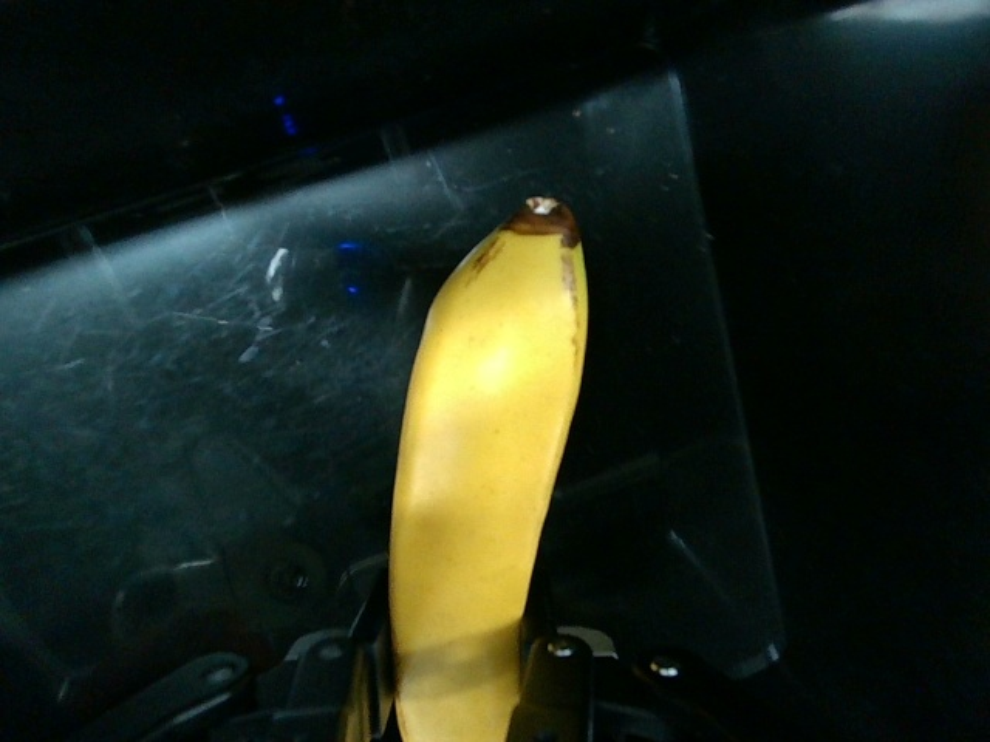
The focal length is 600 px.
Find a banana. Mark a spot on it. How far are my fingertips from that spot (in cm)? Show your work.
Where the fingertips would meet: at (462, 604), depth ≈ 16.4 cm
Banana: at (500, 359), depth ≈ 11.7 cm
Forward = object depth − fingertip depth = 11.7 − 16.4 = -4.7 cm
Right of the fingertips ≈ 1.0 cm
Down from the fingertips ≈ -6.6 cm
Distance = √(forward² + right² + down²) = √((-4.7)² + 1.0² + (-6.6)²) = 8.2 cm
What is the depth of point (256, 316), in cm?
15.6
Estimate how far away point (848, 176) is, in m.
0.135
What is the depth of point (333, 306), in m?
0.160
